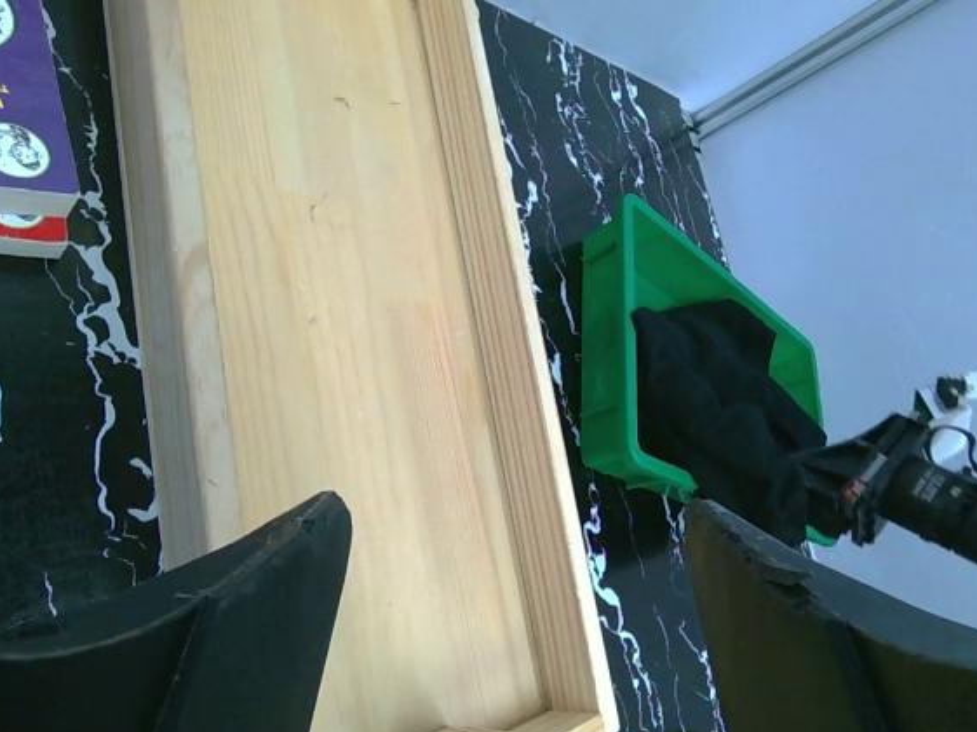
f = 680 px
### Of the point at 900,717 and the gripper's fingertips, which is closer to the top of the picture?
The gripper's fingertips

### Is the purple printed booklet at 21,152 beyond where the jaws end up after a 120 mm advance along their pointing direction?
Yes

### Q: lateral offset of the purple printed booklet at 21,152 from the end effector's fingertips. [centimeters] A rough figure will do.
Left 21 cm

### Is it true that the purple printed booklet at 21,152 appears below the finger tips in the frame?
No

